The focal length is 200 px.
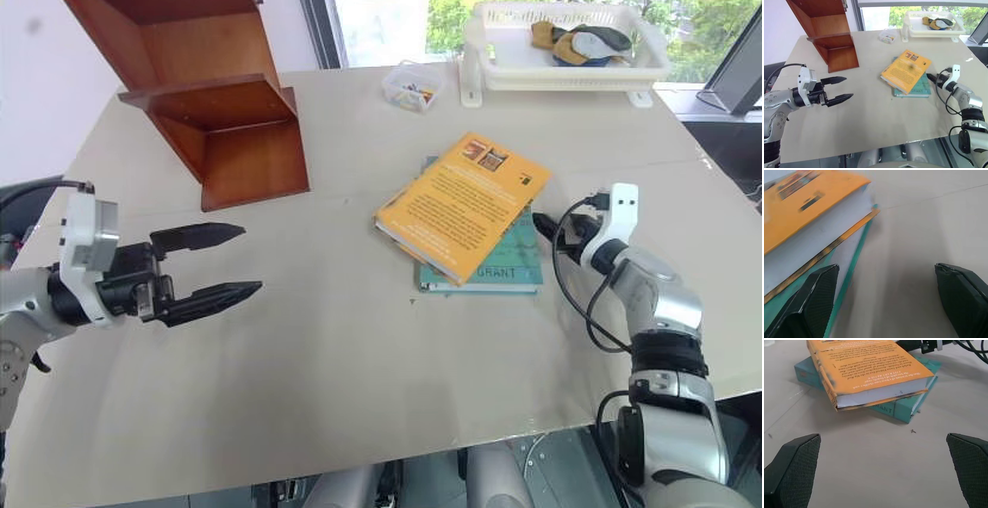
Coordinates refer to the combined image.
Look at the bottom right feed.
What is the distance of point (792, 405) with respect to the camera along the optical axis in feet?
1.03

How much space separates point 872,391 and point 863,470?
107mm

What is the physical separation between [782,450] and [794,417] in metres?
0.24

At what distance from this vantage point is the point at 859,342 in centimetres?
37.5

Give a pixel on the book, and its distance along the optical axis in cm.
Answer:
(865, 364), 31.2 cm

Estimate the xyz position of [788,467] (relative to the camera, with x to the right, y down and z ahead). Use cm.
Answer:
(-3.0, 1.5, 6.4)

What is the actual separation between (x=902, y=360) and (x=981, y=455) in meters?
0.28

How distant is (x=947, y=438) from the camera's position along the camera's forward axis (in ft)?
0.35

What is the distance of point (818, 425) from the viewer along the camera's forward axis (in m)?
0.29

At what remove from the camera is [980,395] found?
367mm

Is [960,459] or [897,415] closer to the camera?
[960,459]

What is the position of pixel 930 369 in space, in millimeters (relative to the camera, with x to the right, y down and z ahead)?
(100, -100, 364)

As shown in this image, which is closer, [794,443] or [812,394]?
[794,443]

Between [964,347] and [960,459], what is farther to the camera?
[964,347]

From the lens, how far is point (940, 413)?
0.32 metres

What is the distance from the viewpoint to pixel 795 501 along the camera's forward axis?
0.07m

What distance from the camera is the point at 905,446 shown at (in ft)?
0.88

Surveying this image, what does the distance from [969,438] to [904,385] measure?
0.656 ft
